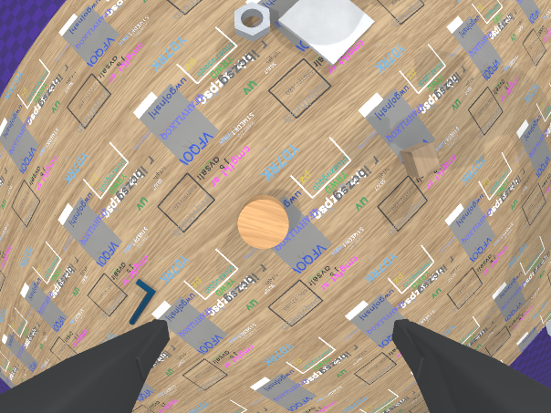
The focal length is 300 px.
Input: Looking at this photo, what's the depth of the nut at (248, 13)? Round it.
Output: approx. 24 cm
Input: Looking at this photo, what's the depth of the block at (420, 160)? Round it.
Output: approx. 25 cm
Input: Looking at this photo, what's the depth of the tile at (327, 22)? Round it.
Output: approx. 24 cm
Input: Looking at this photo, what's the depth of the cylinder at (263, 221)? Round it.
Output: approx. 26 cm
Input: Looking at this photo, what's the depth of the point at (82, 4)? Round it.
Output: approx. 23 cm
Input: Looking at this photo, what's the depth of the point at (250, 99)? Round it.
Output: approx. 26 cm
